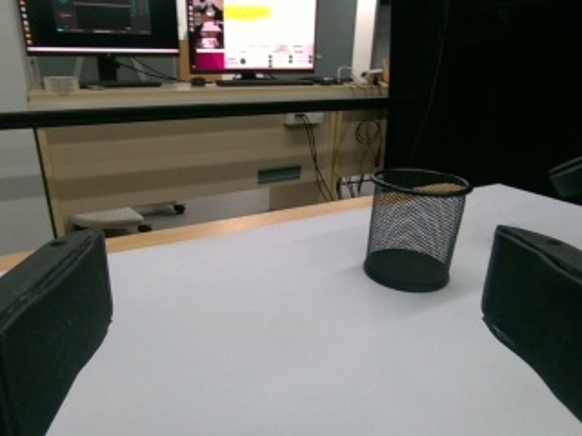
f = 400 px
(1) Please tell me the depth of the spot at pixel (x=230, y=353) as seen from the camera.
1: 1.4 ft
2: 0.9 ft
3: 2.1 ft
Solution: 2
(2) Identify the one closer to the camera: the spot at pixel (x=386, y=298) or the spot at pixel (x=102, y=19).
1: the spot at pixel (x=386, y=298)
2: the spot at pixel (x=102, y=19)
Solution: 1
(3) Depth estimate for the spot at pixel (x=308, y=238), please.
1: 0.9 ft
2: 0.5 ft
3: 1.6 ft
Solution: 3
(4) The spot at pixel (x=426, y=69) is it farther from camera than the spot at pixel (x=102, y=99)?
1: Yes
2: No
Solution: 1
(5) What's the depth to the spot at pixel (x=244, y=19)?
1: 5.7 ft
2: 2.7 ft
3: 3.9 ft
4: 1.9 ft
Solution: 1
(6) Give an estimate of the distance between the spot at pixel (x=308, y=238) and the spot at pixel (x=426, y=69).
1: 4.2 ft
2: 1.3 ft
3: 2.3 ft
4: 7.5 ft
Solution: 1
